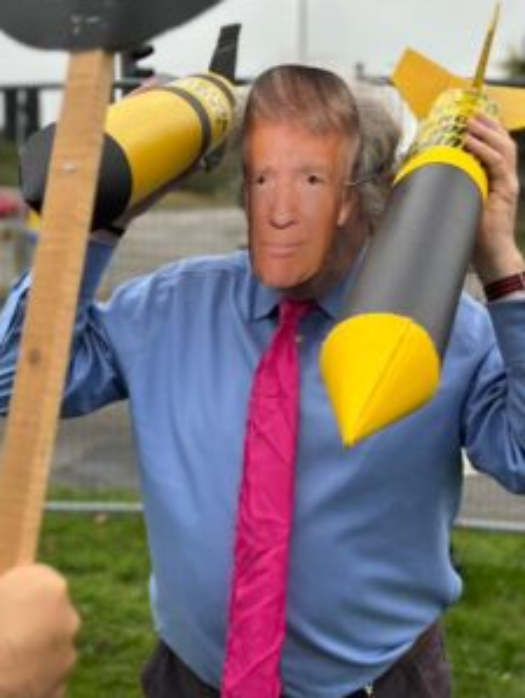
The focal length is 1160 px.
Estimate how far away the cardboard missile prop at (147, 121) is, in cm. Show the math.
Opposite edges: (26, 205), (236, 89)
Real size ~ 30.7 cm
Size in the image = sqrt((236 - 26)**2 + (205 - 89)**2) = 240 px
Distance = focal length * real size / size in the image = 1160 * 30.7 / 240 = 148.4 cm
